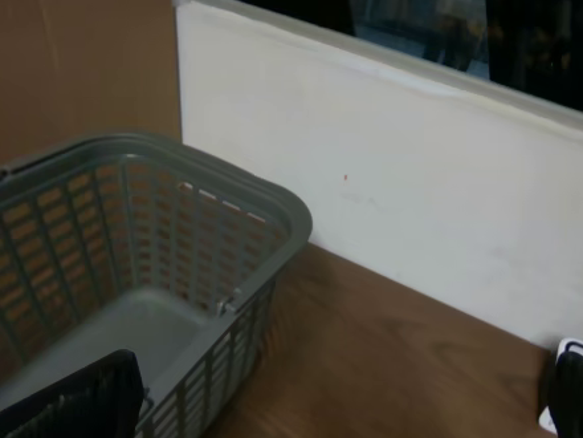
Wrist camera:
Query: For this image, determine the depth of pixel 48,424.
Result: 7.3 centimeters.
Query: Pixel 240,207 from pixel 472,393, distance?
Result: 44.3 centimeters.
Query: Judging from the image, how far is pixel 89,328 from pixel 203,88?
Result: 43.3 centimeters.
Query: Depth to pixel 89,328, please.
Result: 63.2 centimeters.
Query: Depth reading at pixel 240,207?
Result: 51.0 centimeters.
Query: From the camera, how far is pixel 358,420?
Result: 57.3 centimeters.
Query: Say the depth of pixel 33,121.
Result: 59.6 centimeters.
